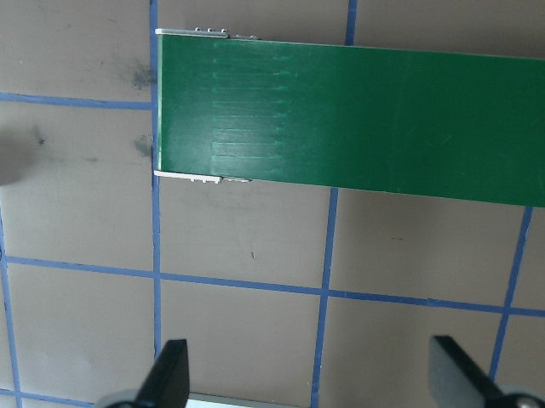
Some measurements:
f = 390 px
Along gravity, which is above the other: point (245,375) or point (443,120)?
point (443,120)
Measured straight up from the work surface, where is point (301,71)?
about 7.0 cm
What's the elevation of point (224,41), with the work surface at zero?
about 7.1 cm
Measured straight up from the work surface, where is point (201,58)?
about 7.1 cm
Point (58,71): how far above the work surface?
about 0.0 cm
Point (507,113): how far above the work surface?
about 6.6 cm
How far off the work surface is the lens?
about 50.8 cm
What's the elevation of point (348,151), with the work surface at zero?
about 7.1 cm
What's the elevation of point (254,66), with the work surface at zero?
about 7.0 cm
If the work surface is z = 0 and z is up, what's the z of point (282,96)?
about 7.0 cm
